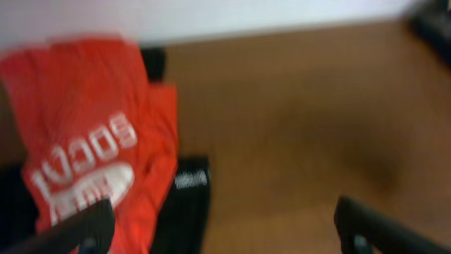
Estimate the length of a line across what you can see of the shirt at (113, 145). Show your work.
True span: about 25.4 cm
Edges: (25, 147), (177, 144)
Apparent span = sqrt((177 - 25)^2 + (147 - 144)^2) = 152 px
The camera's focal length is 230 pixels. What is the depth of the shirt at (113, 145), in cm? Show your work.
Depth = focal length * true span / apparent span = 230 * 25.4 / 152 = 38.4 cm
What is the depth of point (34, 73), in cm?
44.9
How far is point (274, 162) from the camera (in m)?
0.373
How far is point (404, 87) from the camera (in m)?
0.462
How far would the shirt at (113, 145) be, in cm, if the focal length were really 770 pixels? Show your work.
Depth = focal length * true span / apparent span = 770 * 25.4 / 152 = 128.7 cm
